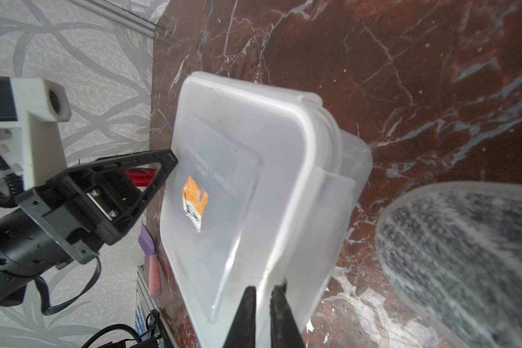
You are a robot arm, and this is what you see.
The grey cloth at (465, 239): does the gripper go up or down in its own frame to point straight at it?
up
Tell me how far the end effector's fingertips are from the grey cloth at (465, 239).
approx. 3.8 inches
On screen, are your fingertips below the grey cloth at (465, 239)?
yes
